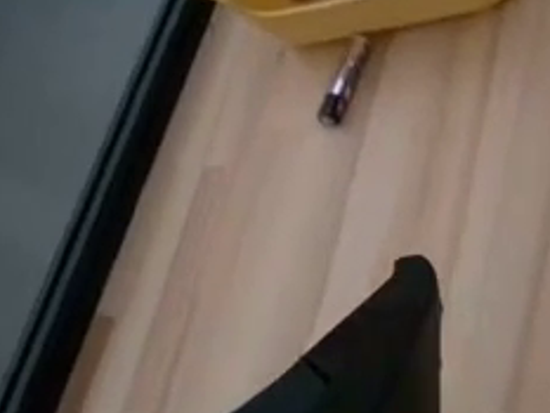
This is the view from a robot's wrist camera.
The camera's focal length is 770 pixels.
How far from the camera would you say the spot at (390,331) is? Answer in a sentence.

Judging by eye, the spot at (390,331) is 8.1 centimetres from the camera.

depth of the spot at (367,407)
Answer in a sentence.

Along the camera's viewing axis, the spot at (367,407) is 6.6 centimetres out.

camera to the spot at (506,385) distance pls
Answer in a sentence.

Seen from the camera, the spot at (506,385) lies at a depth of 24.7 centimetres.

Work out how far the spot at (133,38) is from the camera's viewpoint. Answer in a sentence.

The distance from the camera to the spot at (133,38) comes out to 214.6 centimetres.

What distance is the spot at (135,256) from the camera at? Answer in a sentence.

From the viewpoint of this photo, the spot at (135,256) is 39.5 centimetres away.

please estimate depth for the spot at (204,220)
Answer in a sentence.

The spot at (204,220) lies at roughly 37.4 centimetres from the camera.

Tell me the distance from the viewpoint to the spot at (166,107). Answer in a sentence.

The camera sees the spot at (166,107) at a depth of 42.3 centimetres.

